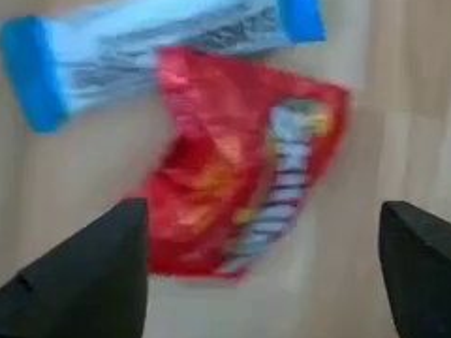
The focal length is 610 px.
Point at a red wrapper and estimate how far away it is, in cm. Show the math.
Pixel: (258, 115)
Opposite edges: (225, 278), (256, 64)
Span in pixels = sqrt((256 - 225)^2 + (278 - 64)^2) = 216 px
Actual span ≈ 6.7 cm
Depth = focal length * actual span / span in pixels = 610 * 6.7 / 216 = 18.9 cm
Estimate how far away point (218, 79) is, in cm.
17.7
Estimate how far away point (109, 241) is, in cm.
8.6
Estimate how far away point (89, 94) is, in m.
0.175
